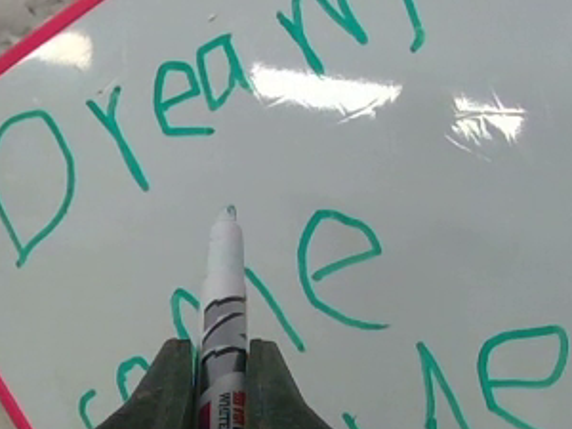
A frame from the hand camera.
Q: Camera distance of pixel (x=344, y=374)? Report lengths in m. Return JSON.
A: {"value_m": 0.281}
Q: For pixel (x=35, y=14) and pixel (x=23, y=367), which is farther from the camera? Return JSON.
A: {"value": "pixel (x=35, y=14)"}
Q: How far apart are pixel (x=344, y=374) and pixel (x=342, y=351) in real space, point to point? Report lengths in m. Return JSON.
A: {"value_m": 0.009}
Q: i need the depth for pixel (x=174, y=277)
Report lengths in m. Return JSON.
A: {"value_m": 0.289}
